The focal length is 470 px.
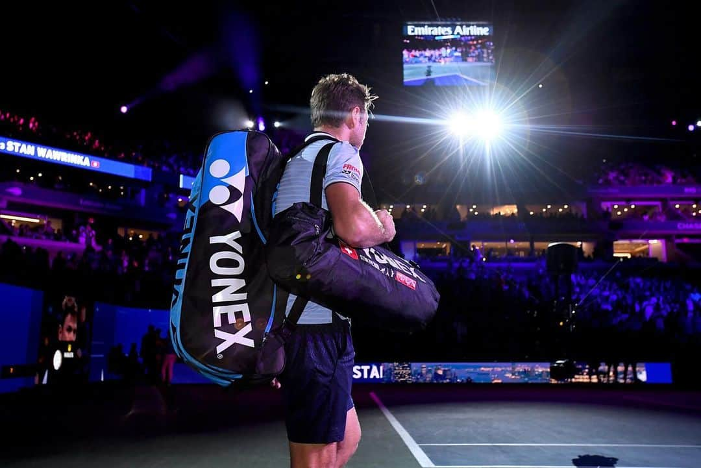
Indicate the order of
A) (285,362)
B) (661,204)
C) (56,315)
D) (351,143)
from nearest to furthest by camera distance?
(285,362) < (351,143) < (56,315) < (661,204)

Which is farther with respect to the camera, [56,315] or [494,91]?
[494,91]

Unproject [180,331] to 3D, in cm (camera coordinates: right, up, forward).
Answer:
(-60, -34, 167)

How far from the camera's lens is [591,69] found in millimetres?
37844

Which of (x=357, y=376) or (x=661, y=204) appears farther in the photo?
(x=661, y=204)

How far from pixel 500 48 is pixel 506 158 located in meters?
18.3

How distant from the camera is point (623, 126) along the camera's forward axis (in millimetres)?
40688

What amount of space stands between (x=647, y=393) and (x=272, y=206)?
1405cm

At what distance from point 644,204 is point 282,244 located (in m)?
47.2

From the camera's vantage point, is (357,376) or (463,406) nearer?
(463,406)

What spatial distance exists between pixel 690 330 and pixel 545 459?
13314mm

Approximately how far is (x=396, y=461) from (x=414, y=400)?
5998mm

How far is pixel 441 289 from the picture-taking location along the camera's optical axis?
18359mm

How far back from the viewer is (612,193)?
39.5 meters

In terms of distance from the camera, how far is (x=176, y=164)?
116ft

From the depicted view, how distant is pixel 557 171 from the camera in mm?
41344

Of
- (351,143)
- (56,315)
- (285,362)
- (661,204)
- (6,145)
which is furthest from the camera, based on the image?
(661,204)

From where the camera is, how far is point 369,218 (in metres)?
1.75

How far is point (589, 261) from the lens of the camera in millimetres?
31047

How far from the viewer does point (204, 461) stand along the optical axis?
5117 millimetres

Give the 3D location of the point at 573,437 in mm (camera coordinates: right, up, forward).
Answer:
(3034, -2774, 6426)

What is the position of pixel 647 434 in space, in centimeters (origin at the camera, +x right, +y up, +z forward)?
(425, -287, 676)

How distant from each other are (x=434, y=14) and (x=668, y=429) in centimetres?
2439
